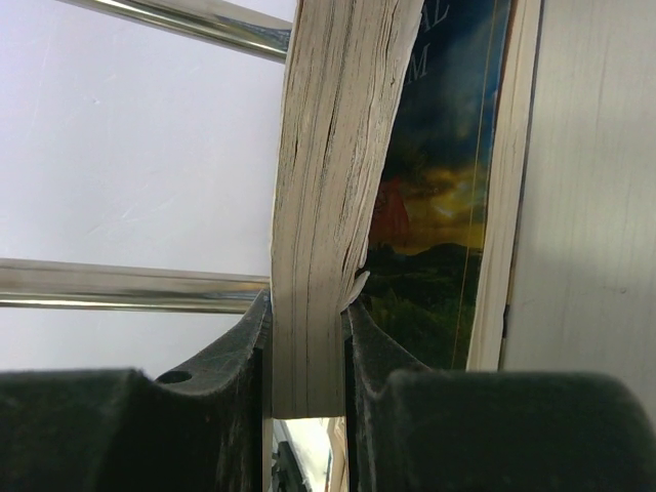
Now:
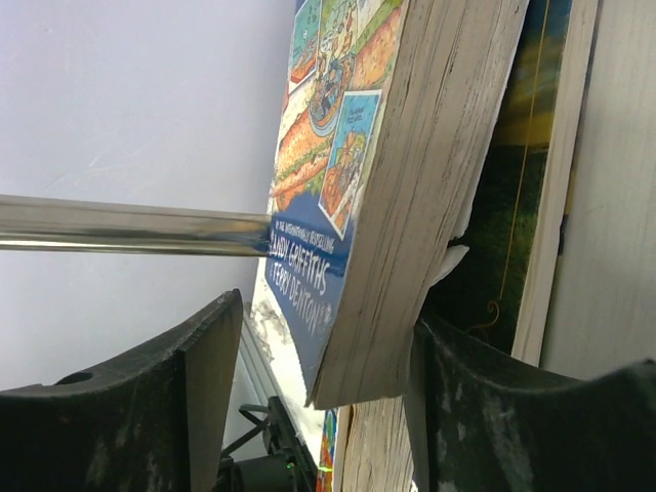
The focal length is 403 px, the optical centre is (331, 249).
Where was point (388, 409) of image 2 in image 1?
hidden
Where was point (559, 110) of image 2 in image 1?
[490, 222]
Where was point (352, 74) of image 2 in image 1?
hidden
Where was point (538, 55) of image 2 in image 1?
[475, 176]
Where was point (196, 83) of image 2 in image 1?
[221, 142]
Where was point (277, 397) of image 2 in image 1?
[286, 442]
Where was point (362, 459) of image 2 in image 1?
out of view
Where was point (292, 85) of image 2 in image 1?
hidden
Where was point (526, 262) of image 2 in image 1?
[468, 345]
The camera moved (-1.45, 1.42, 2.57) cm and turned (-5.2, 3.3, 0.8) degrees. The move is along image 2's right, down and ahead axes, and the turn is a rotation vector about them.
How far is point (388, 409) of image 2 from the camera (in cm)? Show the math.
Same point in image 1: hidden, so can't triangulate
Depth: about 19.4 cm
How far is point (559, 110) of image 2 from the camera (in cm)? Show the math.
Same point in image 1: (490, 222)
Lens distortion: small
With the camera's turn undone = (490, 222) rotated by (5.2, -3.3, -0.8) degrees = (465, 184)
Parallax in x = 465 - 559 = -94 px
Pixels from centre = 465 - 331 = 134 px
Depth = (focal length * move right - pixels from centre * move ahead) / parallax = (403 * (-1.45) - 134 * 2.57) / (-94) = (-584.35 - 344.38) / (-94) = -928.73 / (-94) = 9.9 cm
